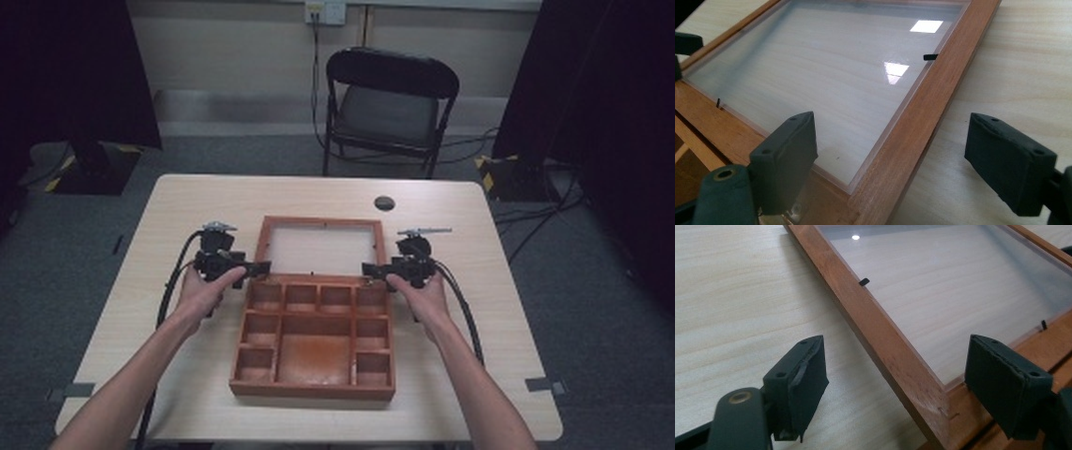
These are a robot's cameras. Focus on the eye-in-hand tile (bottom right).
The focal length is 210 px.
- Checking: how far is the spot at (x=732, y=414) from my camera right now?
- about 2.2in
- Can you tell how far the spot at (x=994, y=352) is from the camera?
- about 3.1in
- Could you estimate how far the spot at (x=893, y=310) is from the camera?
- about 6.6in
